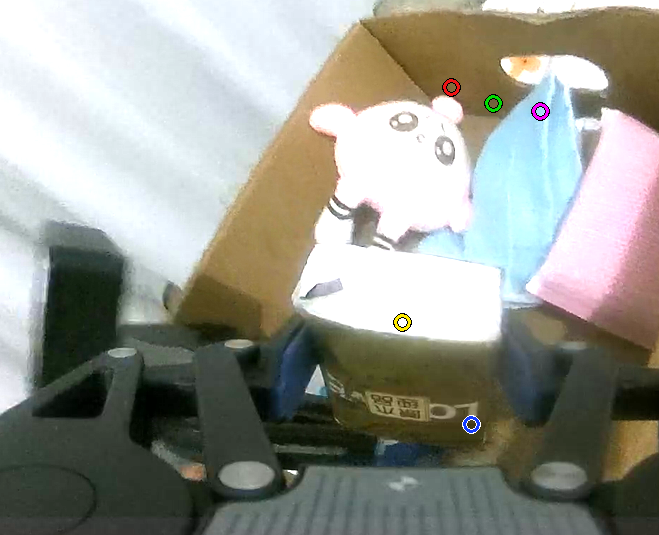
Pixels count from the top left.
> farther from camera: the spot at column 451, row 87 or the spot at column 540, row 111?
spot at column 451, row 87
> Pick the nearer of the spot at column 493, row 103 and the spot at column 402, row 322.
spot at column 402, row 322
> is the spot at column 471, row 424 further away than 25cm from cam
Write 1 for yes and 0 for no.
0
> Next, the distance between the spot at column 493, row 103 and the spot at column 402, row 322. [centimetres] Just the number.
27.3
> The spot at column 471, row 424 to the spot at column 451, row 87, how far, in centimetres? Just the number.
29.2
